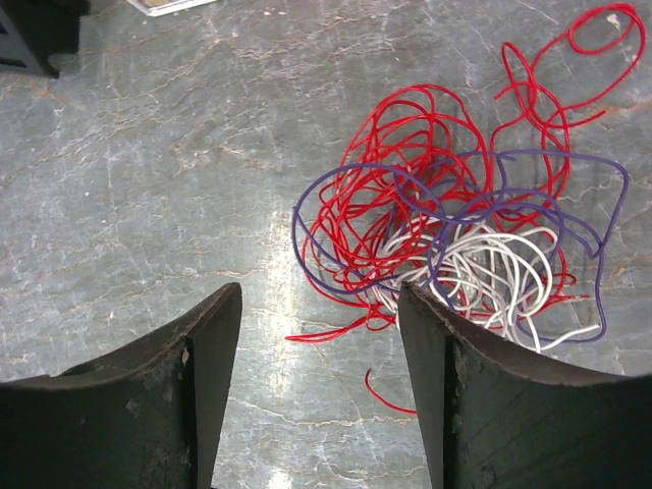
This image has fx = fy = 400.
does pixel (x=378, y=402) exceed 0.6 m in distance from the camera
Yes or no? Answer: no
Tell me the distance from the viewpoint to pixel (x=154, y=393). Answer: 0.074 m
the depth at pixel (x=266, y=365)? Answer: 0.280 m
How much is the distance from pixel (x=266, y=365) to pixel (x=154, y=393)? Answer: 0.214 m
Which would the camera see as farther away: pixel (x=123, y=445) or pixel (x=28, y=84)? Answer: pixel (x=28, y=84)
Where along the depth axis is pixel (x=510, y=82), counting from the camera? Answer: 0.227 m
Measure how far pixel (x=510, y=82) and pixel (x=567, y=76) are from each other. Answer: 0.030 m
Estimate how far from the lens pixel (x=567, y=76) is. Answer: 0.220 m
